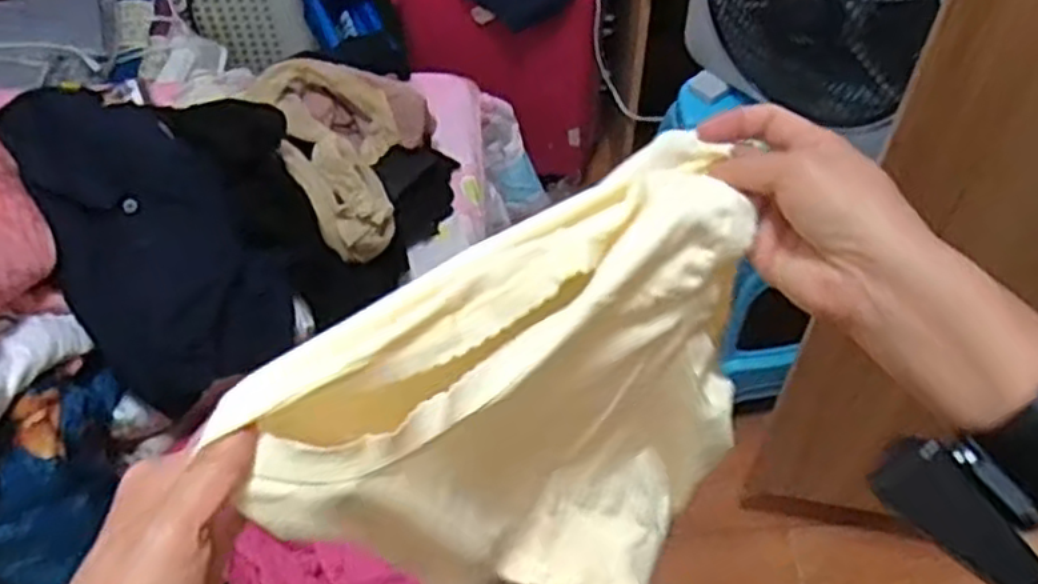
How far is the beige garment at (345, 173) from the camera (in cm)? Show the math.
Edges: (272, 65), (380, 255)
True size: about 26.4 cm
Apparent size = sqrt((380 - 272)^2 + (255 - 65)^2) = 219 px
Focal length: about 880 px
Depth = focal length * true size / apparent size = 880 * 26.4 / 219 = 106.1 cm
